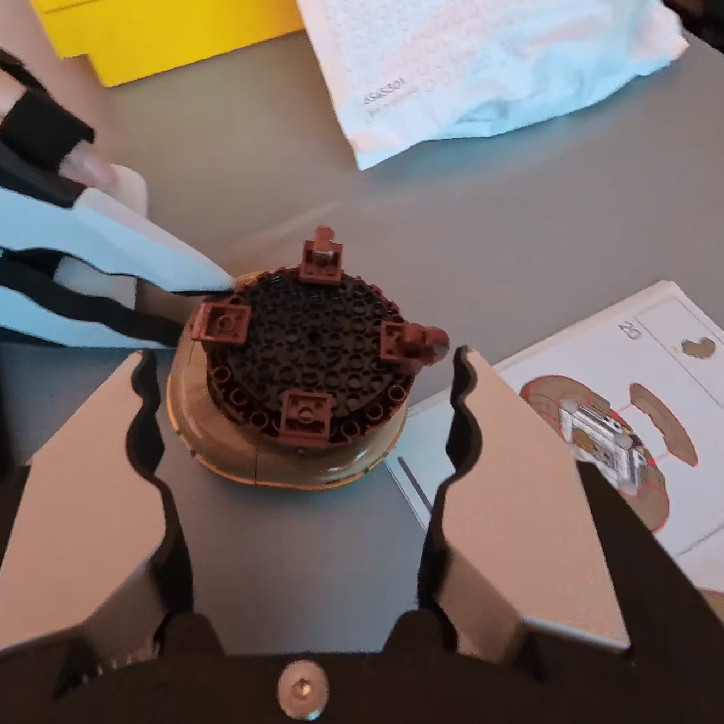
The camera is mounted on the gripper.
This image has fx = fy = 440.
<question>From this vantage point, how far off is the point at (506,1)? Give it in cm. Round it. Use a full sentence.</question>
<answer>The estimated depth of the point at (506,1) from the camera is 26 centimeters.</answer>
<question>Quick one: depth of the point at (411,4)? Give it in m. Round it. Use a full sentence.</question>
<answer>From the viewpoint of this photo, the point at (411,4) is 0.25 meters away.</answer>
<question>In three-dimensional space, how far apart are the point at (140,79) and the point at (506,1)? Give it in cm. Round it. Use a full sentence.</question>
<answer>distance from the point at (140,79) to the point at (506,1) is roughly 24 centimeters</answer>
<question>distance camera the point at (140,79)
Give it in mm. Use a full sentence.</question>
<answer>The camera is separated from the point at (140,79) by 304 millimeters.</answer>
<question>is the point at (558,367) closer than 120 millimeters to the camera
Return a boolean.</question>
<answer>False</answer>
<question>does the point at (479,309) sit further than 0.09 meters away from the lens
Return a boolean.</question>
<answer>True</answer>
